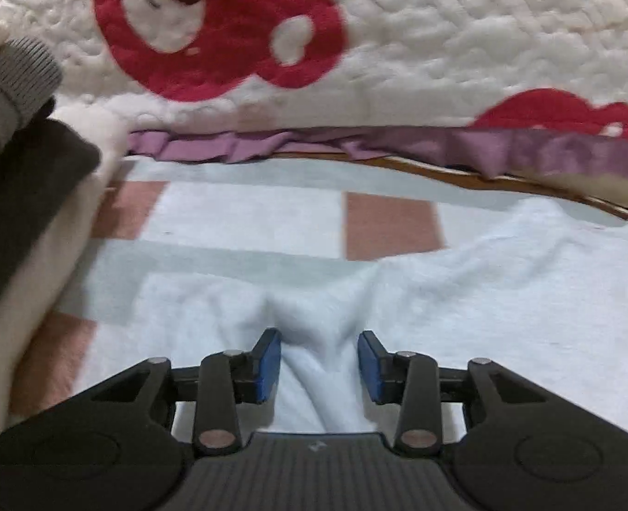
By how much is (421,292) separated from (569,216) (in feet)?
0.634

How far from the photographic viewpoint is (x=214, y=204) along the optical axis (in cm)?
23.1

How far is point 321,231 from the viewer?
219 millimetres

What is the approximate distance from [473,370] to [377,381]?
1.23 inches

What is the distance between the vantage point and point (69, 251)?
0.177 meters

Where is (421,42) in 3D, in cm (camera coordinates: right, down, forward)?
(7.5, -15.1, 20.4)

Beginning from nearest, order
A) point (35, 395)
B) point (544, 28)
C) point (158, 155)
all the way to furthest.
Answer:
1. point (35, 395)
2. point (544, 28)
3. point (158, 155)

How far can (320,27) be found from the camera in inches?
8.08

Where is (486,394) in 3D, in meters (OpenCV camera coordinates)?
(0.043, 0.035, 0.074)

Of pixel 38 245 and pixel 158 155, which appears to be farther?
pixel 158 155

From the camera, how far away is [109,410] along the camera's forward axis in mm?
62

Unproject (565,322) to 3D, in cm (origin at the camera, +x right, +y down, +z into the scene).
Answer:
(16.3, 4.3, 17.9)

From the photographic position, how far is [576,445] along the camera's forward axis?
0.047 metres

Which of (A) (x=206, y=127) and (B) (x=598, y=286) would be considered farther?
(A) (x=206, y=127)

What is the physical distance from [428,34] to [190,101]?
194 mm

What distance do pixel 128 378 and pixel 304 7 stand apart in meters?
0.238

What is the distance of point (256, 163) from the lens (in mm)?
266

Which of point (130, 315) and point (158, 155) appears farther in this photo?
point (158, 155)

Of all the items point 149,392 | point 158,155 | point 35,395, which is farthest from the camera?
point 158,155

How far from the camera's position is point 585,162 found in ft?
0.791

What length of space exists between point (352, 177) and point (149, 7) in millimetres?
216

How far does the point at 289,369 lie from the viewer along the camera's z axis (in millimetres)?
149

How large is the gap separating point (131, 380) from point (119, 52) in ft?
0.912
